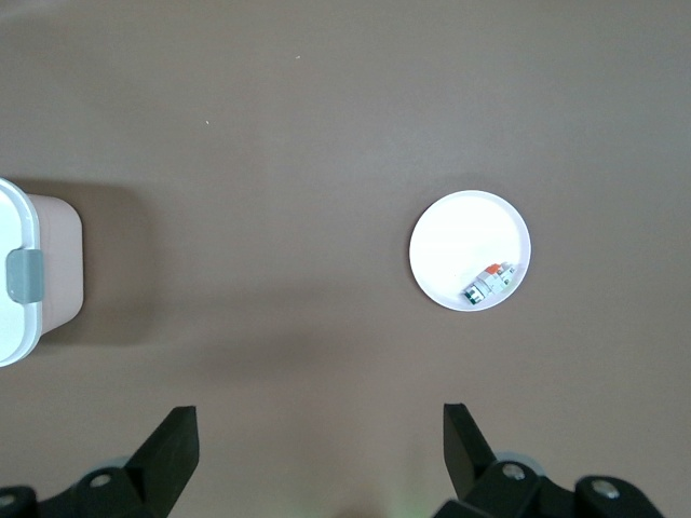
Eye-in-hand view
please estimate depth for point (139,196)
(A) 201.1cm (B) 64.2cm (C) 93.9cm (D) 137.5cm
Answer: B
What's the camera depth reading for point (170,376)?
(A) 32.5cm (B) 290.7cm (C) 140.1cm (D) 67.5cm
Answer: D
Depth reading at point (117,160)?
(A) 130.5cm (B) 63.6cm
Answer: B
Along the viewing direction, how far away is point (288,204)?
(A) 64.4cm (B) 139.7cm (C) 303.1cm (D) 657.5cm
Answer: A
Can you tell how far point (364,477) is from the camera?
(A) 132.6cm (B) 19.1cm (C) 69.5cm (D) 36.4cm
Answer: C
